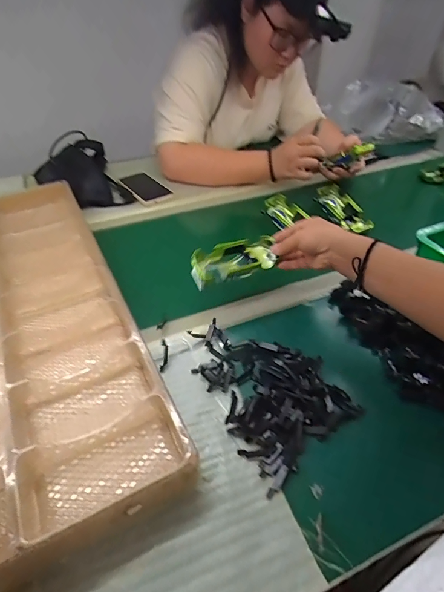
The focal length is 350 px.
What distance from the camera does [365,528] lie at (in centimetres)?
32.2

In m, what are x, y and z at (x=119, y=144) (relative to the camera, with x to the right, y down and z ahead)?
(-0.502, -0.742, 1.710)

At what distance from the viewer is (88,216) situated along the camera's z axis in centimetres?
72.3

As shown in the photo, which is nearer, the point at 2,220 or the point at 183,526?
the point at 183,526

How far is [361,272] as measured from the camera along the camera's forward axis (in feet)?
1.411

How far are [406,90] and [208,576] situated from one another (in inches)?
49.61

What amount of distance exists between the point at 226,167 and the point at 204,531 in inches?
27.83

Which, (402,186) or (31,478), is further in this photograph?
(402,186)

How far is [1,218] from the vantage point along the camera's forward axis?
0.658m

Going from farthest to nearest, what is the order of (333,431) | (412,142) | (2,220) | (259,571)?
(412,142) > (2,220) > (333,431) > (259,571)

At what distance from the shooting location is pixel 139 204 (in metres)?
0.757

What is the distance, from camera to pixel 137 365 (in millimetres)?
444

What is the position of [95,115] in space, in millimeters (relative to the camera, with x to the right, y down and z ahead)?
(-589, -837, 1624)

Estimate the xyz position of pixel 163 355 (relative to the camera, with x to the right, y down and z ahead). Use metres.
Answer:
(-0.076, 0.077, 0.454)

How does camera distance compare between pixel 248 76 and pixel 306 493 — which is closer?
pixel 306 493

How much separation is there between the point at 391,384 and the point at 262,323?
178 mm

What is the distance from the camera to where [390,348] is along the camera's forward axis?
0.459 meters

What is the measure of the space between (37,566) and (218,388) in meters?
0.231

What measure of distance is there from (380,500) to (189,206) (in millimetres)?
610

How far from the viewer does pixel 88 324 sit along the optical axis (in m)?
0.496

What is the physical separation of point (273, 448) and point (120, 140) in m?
1.718

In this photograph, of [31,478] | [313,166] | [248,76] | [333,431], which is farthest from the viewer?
[248,76]

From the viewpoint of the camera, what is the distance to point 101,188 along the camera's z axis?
0.739 meters
